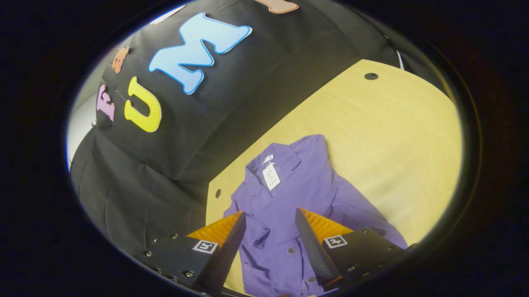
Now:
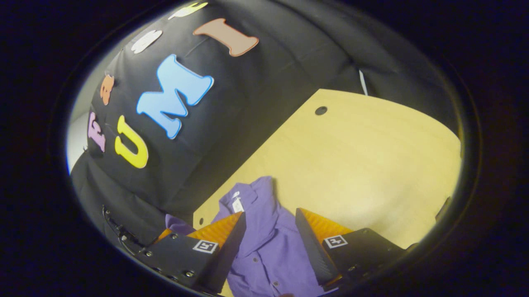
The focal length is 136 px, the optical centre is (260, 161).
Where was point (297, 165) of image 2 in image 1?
[351, 127]
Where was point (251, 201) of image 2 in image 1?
[292, 167]
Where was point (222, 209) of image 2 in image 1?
[249, 178]
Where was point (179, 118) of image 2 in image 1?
[201, 69]
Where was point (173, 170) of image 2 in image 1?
[190, 131]
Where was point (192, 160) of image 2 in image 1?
[215, 118]
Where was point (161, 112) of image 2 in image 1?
[179, 64]
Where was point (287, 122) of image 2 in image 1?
[331, 84]
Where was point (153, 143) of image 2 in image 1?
[167, 101]
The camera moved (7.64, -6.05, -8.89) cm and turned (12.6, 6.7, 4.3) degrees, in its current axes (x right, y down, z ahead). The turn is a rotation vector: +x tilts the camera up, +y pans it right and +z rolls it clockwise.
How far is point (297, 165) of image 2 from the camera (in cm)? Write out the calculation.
In image 1: (351, 127)
Lens distortion: too large to triangulate
Depth by eye ≈ 41.4 cm
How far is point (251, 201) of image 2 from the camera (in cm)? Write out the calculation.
In image 1: (292, 167)
Lens distortion: too large to triangulate
Depth by eye ≈ 42.6 cm
